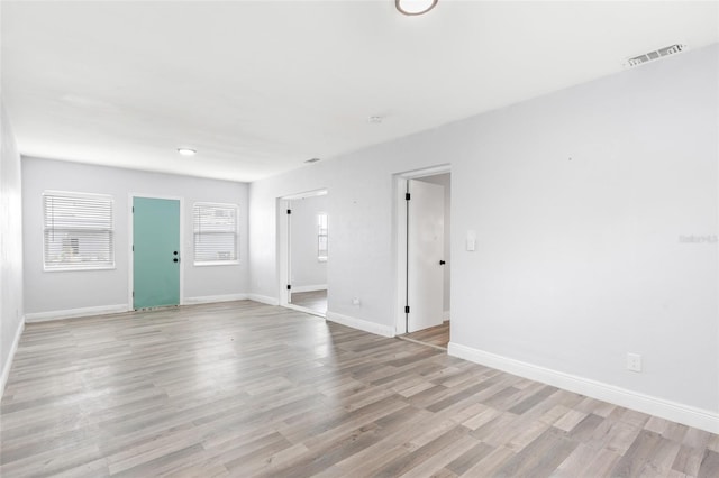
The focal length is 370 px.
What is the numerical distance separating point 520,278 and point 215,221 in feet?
21.0

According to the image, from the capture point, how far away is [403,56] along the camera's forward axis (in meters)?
2.68

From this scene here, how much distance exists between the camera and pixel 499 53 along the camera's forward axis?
8.62 feet

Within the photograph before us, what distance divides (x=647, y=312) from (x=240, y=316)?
215 inches

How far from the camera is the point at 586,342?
3080mm

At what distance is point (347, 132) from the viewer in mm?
4551

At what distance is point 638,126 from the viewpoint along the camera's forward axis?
2.82m

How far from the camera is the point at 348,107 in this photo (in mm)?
3672

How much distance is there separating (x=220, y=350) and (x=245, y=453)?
7.52ft

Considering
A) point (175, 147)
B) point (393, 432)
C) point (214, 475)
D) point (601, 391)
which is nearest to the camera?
point (214, 475)

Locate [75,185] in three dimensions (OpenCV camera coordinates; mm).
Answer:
(-4772, -898, 6238)

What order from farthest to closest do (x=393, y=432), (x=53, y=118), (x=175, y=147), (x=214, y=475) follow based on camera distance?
(x=175, y=147) > (x=53, y=118) > (x=393, y=432) > (x=214, y=475)

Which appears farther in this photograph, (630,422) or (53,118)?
(53,118)

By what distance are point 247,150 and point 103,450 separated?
4097 mm

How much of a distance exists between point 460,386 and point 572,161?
2.18 meters

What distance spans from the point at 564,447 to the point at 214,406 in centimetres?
245

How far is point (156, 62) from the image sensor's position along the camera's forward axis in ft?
8.95

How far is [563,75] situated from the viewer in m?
2.98

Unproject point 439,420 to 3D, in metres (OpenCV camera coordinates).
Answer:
(0.57, 1.29, 2.63)

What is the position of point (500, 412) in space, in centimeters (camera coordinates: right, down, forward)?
(105, 129, 276)

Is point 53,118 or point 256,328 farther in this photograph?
point 256,328

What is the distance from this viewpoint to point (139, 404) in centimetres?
288

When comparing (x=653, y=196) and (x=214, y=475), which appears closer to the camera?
(x=214, y=475)
